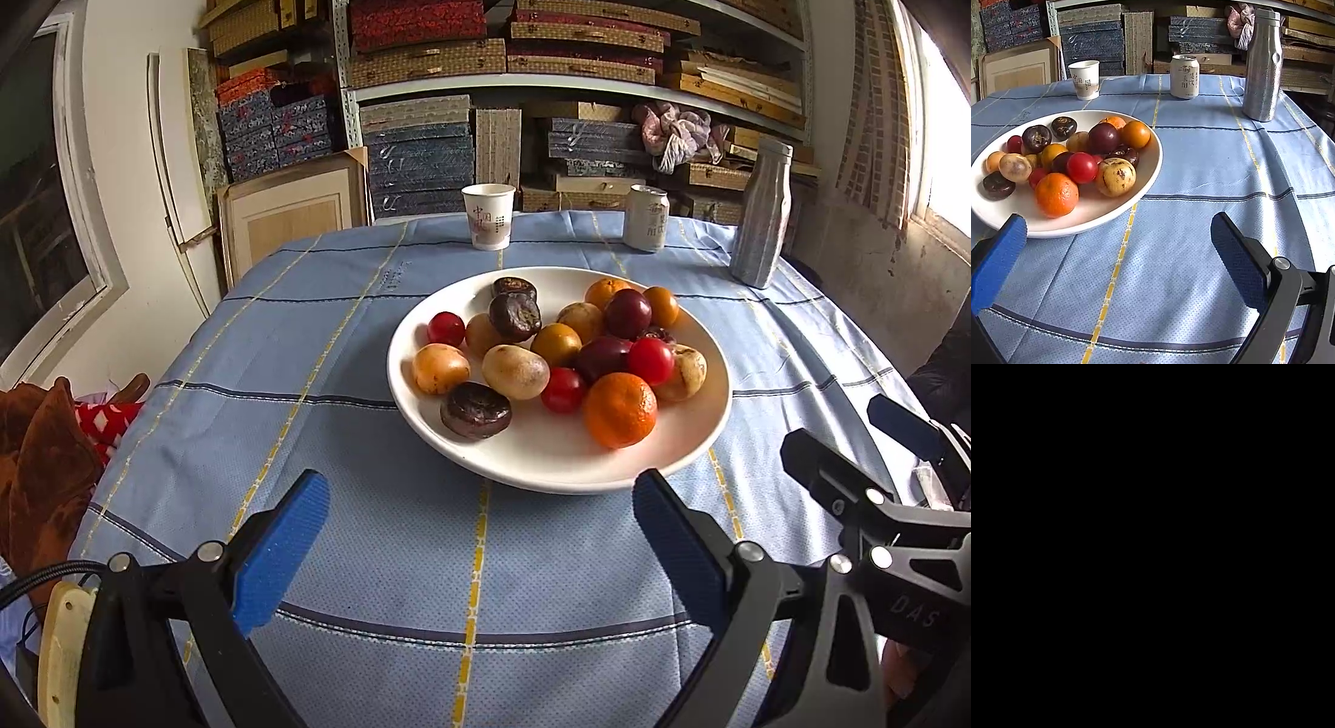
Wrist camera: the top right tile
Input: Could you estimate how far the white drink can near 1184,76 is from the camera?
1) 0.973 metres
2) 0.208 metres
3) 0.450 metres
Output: 3
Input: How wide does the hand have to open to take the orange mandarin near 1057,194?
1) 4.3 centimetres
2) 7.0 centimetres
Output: 1
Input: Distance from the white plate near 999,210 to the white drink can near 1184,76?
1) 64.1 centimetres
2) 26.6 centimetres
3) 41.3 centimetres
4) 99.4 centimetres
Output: 3
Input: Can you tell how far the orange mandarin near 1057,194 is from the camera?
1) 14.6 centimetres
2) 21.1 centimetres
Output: 2
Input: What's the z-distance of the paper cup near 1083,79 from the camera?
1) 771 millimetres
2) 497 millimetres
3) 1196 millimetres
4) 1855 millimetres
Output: 2
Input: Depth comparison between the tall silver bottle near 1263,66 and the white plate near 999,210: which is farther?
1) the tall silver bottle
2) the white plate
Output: 1
